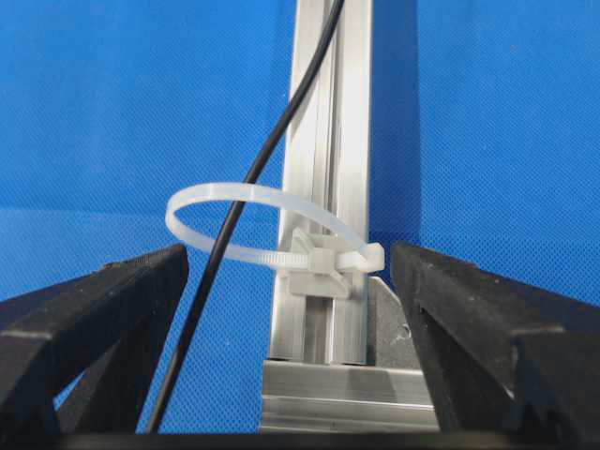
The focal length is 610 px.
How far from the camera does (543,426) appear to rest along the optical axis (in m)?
0.075

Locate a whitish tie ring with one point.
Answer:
(230, 194)

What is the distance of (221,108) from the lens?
0.245m

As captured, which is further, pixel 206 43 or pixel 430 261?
pixel 206 43

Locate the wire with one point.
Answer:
(202, 300)

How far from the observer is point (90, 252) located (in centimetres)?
22.0

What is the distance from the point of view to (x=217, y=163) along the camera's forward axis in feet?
0.771

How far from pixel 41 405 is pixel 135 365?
0.048 metres

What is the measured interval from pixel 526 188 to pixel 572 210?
0.018 meters

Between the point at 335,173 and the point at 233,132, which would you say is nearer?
the point at 335,173

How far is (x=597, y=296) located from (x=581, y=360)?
0.153 metres

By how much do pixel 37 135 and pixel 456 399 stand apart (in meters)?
0.194

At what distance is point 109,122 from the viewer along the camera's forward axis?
243 millimetres

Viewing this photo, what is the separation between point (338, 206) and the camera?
20.0 cm

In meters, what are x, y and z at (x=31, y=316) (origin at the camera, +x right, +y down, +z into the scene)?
(-0.039, 0.012, 0.089)

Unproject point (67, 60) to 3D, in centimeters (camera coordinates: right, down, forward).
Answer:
(-9.5, -7.2, 25.5)

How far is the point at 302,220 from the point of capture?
0.195 m

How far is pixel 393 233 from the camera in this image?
0.730 feet

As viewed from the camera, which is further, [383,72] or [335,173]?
[383,72]
